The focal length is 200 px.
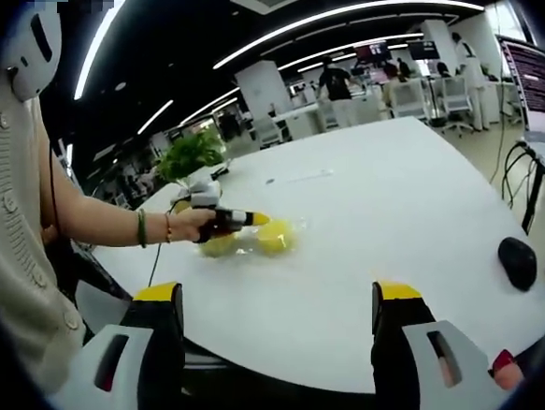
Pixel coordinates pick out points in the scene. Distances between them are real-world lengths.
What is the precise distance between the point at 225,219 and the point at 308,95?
19.116ft

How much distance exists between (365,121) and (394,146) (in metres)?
2.50

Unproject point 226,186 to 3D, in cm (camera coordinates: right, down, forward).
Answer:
(-22.5, -8.9, 95.3)

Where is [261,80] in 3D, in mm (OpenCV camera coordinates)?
(-344, -3626, 4937)

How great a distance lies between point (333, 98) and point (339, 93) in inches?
5.35

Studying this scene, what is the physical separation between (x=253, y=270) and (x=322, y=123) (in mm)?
3259

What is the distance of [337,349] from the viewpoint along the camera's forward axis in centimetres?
18.7

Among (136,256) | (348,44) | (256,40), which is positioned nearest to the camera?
(136,256)

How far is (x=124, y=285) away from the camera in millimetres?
512

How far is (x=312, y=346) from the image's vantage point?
205mm

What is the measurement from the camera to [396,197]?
376 millimetres

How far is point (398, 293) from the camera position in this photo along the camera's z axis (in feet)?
0.26

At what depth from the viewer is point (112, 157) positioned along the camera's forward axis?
4.25m

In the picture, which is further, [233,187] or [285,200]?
[233,187]

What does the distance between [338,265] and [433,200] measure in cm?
24.7

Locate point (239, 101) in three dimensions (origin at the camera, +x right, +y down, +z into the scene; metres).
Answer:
(-0.958, -2.973, 5.109)

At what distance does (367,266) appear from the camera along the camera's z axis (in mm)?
277

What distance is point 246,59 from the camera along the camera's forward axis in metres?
4.45

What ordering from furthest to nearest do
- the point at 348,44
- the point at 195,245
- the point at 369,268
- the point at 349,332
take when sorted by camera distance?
the point at 348,44
the point at 195,245
the point at 369,268
the point at 349,332

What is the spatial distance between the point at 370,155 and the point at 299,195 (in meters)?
0.29

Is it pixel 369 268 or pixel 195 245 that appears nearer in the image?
pixel 369 268

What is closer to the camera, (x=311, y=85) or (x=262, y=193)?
(x=262, y=193)

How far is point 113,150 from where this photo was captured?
421.5 cm
